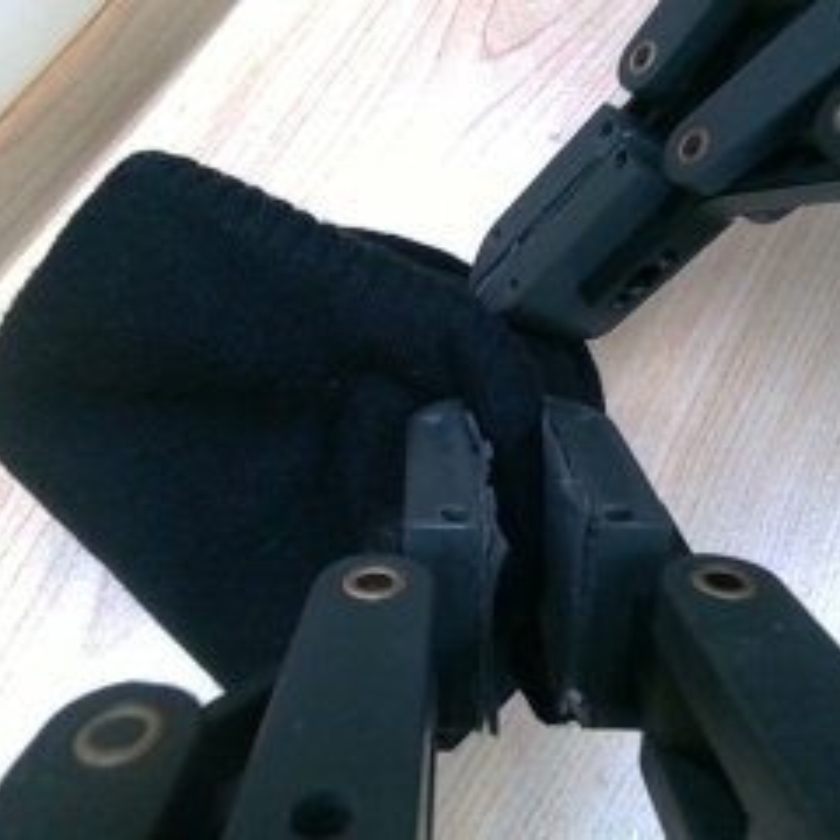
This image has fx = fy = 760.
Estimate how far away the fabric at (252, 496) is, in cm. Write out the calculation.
Physical size ≈ 5.8 cm
Endpoints: (196, 655), (348, 233)
Size in pixels = √((348 − 196)² + (655 − 233)²) = 449 px
Distance from the camera = focal length × physical size ÷ size in pixels = 760 × 5.8 ÷ 449 = 9.8 cm
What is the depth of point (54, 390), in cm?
9.8
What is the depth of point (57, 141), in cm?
16.8
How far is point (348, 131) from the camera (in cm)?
17.1
